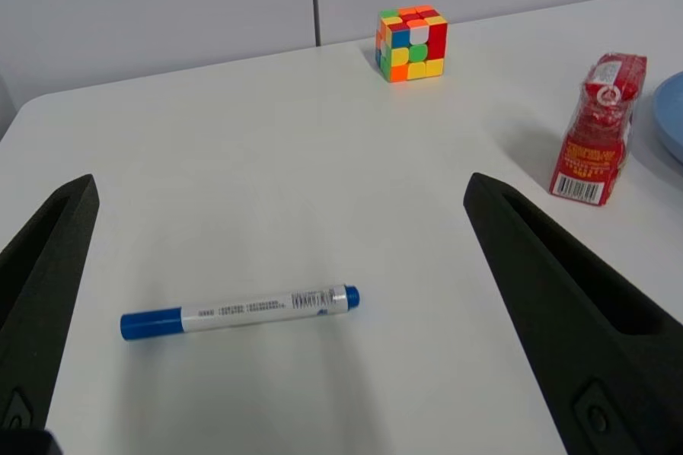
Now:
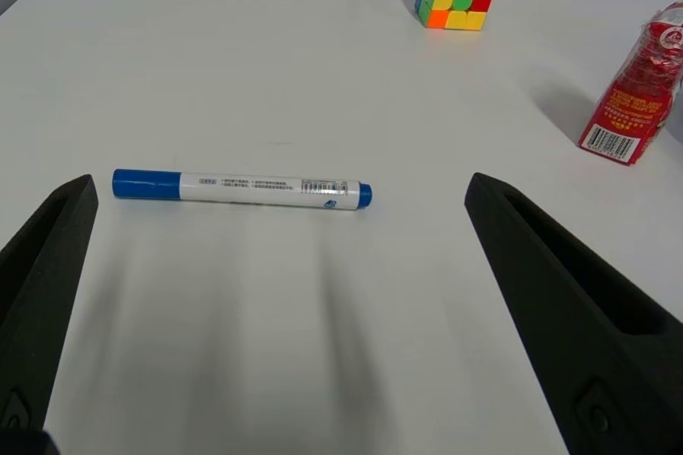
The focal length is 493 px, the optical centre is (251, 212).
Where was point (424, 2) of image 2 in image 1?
[383, 58]
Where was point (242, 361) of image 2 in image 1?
out of view
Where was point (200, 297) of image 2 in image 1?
[217, 435]
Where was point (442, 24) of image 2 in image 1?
[403, 77]
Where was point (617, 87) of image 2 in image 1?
[570, 140]
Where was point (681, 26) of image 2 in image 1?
[613, 84]
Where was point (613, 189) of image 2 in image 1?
[587, 236]
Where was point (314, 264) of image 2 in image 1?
[315, 379]
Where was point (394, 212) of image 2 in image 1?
[383, 310]
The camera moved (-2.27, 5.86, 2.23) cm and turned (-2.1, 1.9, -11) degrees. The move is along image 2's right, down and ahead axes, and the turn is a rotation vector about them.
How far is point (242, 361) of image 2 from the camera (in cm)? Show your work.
Same point in image 1: out of view, so can't triangulate
Depth: about 20.5 cm
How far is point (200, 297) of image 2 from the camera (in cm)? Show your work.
Same point in image 1: (217, 435)
Lens distortion: small
Without the rotation = (217, 435) rotated by (2.1, -1.9, 11) degrees = (161, 403)
Disparity in y = 403 - 297 = 106 px
Pixels from centre = 403 - 212 = 191 px
Depth = (focal length * move down - pixels from centre * move ahead) / disparity = (493 * 5.86 - 191 * 2.23) / 106 = (2888.98 - 425.93) / 106 = 2463.05 / 106 = 23.2 cm
